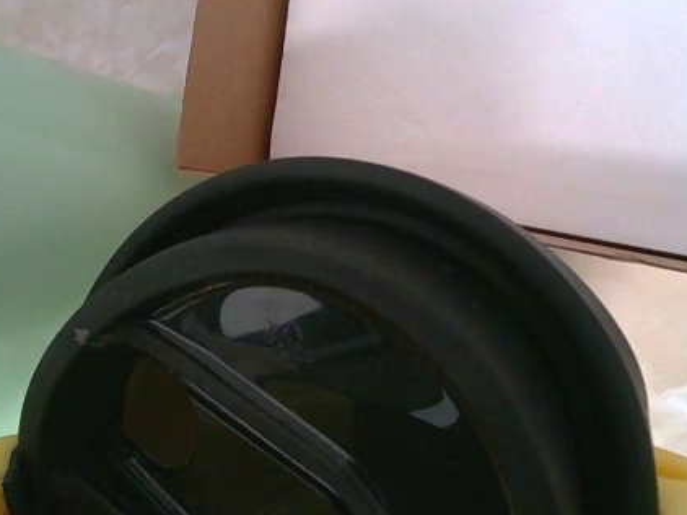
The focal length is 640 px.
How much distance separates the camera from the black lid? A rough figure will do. 7 centimeters
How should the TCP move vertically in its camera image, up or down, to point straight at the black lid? up
